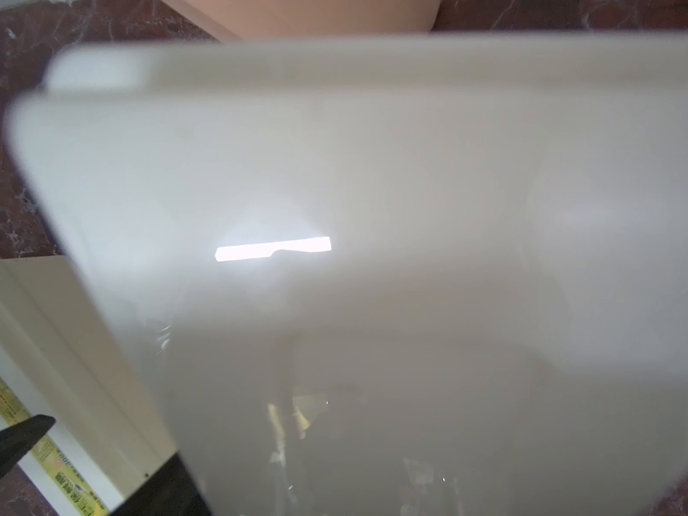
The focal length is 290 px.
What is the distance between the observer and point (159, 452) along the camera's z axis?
0.282 m

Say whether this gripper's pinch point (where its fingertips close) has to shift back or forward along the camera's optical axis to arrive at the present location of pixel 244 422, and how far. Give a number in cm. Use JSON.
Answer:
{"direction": "back", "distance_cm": 2.1}

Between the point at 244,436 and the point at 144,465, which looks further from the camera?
the point at 144,465

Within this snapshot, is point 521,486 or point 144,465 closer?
point 521,486

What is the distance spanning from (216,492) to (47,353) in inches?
11.98

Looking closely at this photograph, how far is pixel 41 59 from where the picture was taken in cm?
31.8

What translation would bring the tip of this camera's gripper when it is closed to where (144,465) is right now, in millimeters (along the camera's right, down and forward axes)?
(-184, 122, 174)

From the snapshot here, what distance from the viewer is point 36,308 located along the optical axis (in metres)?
0.279

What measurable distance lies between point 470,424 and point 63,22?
1.535 ft

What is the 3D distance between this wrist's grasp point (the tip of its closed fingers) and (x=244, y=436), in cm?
3.7

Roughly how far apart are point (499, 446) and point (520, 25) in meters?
0.266

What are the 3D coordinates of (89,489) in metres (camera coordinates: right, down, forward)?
(-0.211, 0.180, 0.252)

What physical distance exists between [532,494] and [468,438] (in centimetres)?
1.8

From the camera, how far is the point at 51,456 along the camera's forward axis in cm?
25.8

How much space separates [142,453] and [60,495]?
6.5 cm

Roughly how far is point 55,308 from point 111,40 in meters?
0.246

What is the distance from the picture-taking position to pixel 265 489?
71 millimetres

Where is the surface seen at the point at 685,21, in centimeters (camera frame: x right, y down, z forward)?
(23.6, -15.3, 18.7)

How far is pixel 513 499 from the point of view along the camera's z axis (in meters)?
0.059

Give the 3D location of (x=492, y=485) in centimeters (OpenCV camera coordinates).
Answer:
(3.4, 4.9, 6.4)

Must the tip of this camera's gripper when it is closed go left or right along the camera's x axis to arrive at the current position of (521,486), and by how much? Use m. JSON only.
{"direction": "right", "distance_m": 0.040}

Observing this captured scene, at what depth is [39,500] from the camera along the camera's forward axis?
406 millimetres

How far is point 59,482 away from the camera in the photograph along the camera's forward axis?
260 millimetres

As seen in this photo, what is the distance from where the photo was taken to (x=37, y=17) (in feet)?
1.027
